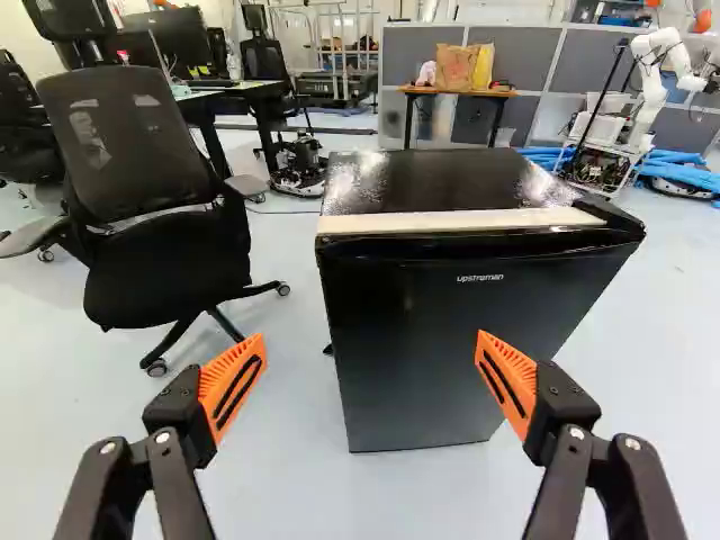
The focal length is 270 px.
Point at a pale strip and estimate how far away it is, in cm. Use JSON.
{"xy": [450, 221], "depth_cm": 39.2}
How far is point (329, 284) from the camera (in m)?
0.385
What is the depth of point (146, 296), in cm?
77.2
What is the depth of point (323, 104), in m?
5.660
